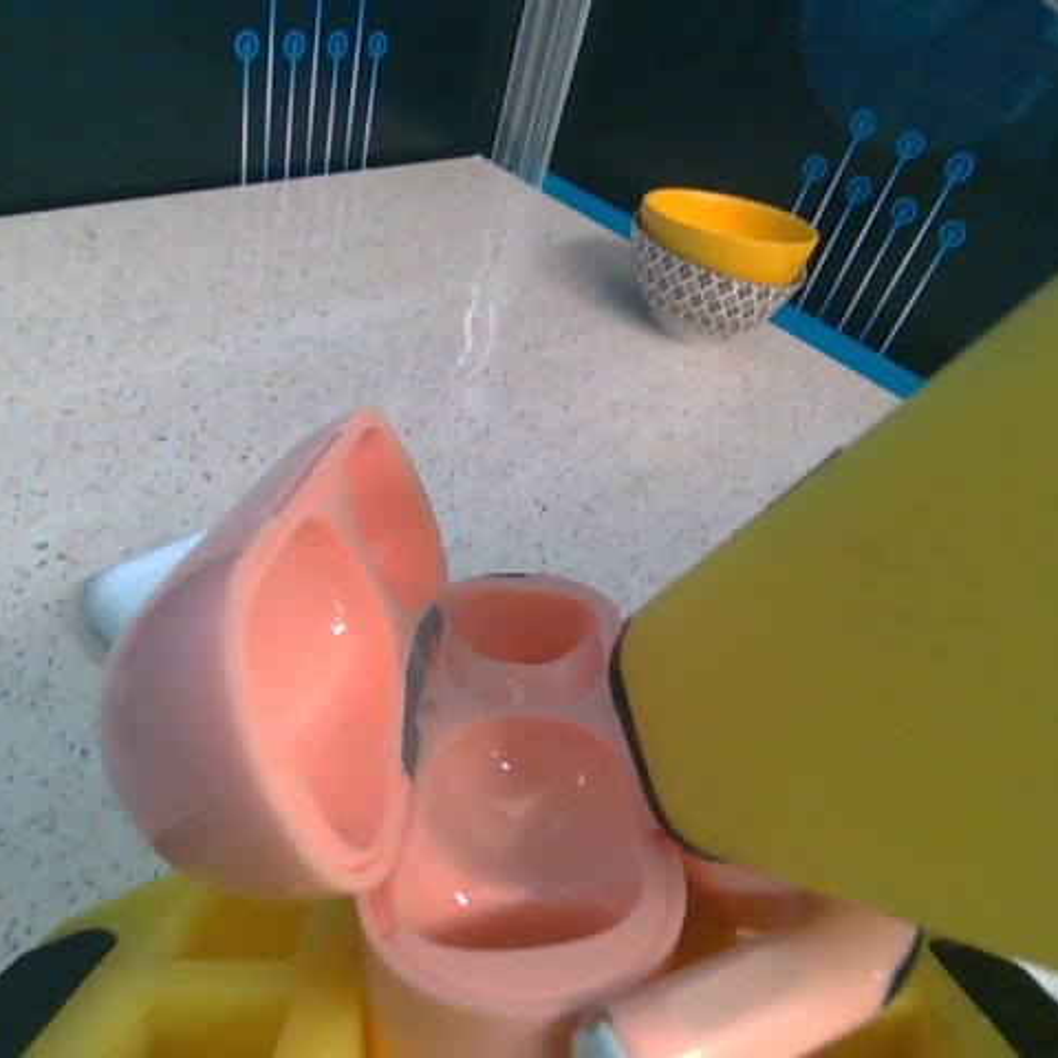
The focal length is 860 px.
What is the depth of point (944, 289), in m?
0.601
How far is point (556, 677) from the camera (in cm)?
8.1
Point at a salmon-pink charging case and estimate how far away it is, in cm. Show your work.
Pixel: (514, 876)
Edges: (194, 549), (651, 977)
Size in pixels = √((651 - 194)² + (977 - 549)²) = 626 px
True size ≈ 4.1 cm
Depth = focal length · true size / size in pixels = 860 · 4.1 / 626 = 5.6 cm
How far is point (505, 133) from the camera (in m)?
0.755
